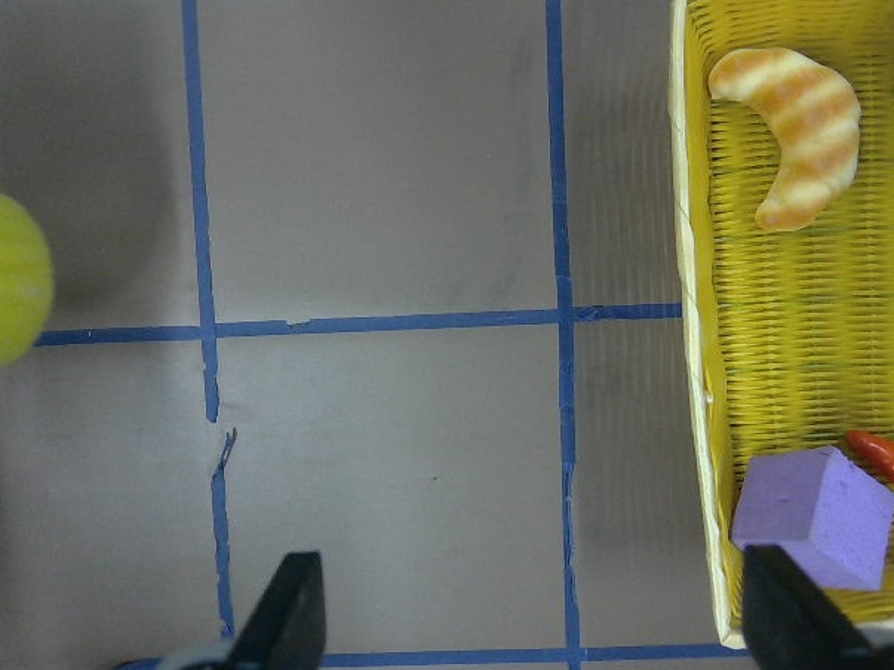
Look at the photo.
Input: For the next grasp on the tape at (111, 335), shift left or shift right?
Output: left
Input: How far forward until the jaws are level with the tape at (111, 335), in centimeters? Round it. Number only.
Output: 32
